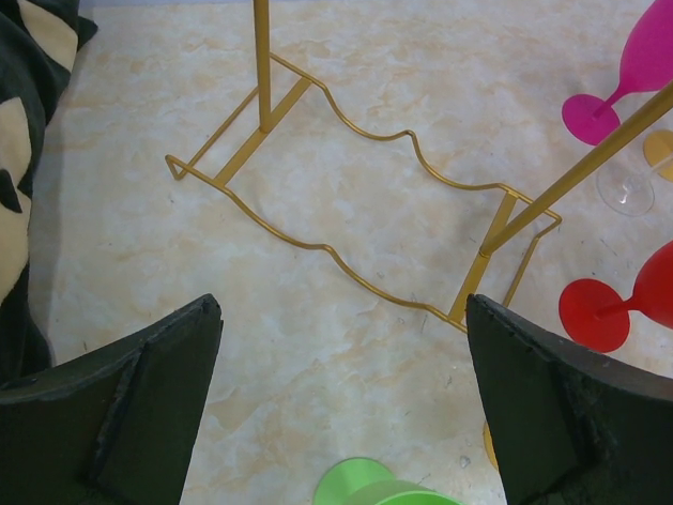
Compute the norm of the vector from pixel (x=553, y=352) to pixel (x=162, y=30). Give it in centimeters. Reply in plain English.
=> The distance is about 53.0 cm.
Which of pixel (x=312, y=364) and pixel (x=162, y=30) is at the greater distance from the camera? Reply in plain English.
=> Pixel (x=162, y=30) is the farther one.
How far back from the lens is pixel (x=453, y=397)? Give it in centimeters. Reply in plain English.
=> Depth: 36.8 cm.
